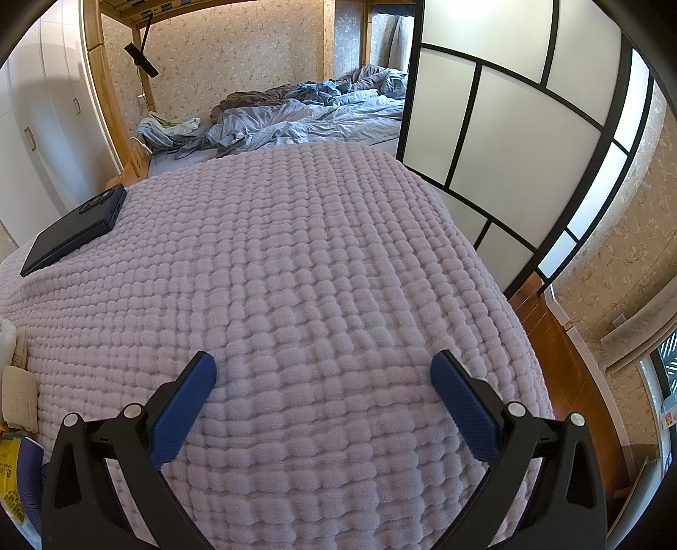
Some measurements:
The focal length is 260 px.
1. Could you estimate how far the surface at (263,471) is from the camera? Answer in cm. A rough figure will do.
9 cm
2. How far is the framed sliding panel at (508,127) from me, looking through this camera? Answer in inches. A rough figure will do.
23 in
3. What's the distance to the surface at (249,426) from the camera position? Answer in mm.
99 mm
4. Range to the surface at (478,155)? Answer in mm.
735 mm
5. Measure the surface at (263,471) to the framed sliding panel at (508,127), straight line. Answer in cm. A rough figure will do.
99 cm
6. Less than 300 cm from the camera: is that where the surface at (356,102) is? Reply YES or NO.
YES
